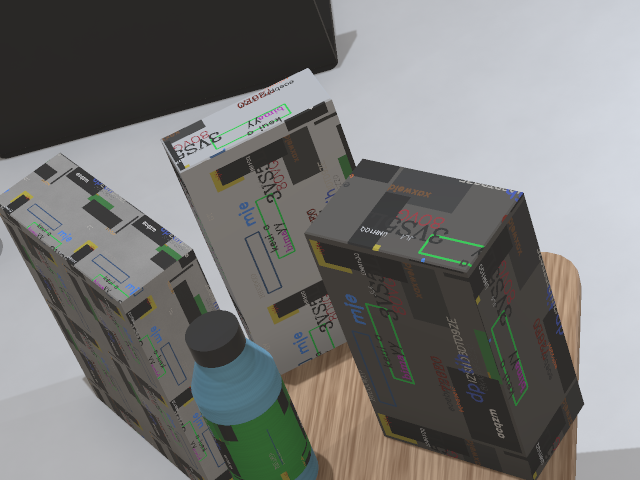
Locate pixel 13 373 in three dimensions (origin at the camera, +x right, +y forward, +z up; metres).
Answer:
(-0.244, 1.534, -0.106)

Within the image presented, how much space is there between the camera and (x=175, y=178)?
65.27 inches

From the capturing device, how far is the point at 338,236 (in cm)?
98.5

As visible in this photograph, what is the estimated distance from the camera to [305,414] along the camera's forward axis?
1.13 m

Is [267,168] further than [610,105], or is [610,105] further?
[610,105]

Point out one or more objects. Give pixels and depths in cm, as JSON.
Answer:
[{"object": "laptop", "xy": [144, 60], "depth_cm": 167.4}]

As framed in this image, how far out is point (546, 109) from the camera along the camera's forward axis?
5.199 ft

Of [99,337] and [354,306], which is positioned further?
[99,337]

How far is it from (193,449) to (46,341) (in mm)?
268

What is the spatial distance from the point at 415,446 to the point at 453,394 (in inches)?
2.89

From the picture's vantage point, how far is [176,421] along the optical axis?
1.31 metres

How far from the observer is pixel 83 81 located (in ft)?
5.53

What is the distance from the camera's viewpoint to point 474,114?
5.270ft

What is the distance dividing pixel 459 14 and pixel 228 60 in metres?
0.21

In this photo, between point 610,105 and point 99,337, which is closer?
point 99,337

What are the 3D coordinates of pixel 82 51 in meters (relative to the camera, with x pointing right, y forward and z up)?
(-0.204, 1.658, 0.162)

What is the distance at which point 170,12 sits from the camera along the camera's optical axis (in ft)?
5.37

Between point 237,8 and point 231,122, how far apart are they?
587 mm
